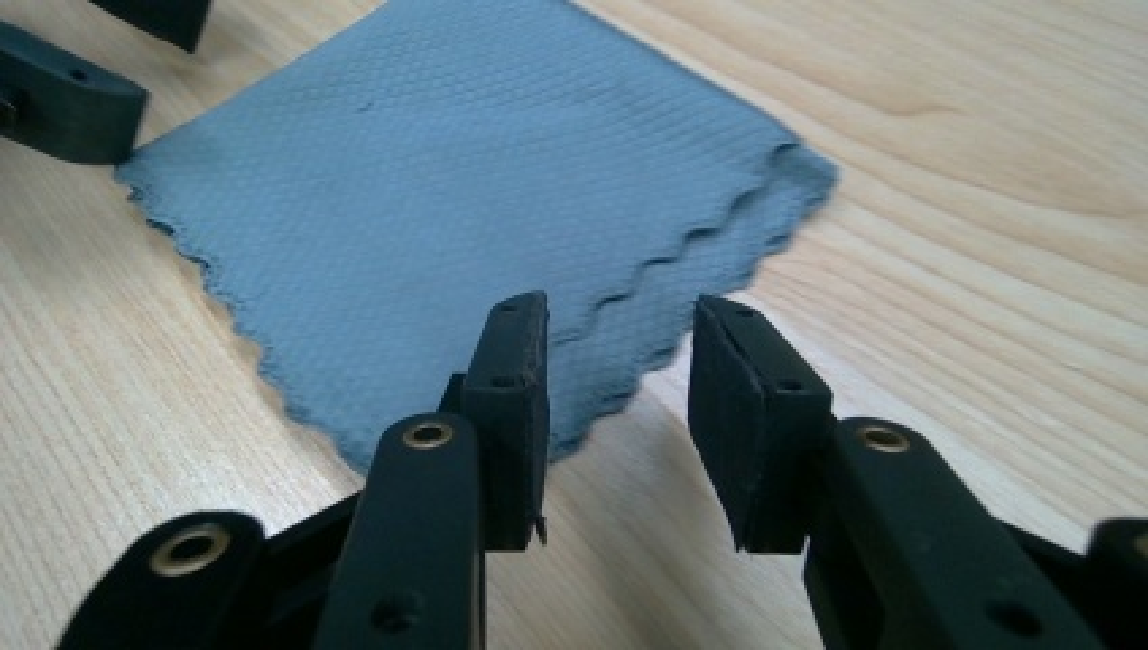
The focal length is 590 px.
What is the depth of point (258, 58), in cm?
18.1
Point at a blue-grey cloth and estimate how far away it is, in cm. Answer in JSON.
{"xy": [480, 155], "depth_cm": 15.4}
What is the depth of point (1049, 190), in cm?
14.3
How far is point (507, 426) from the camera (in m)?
0.070
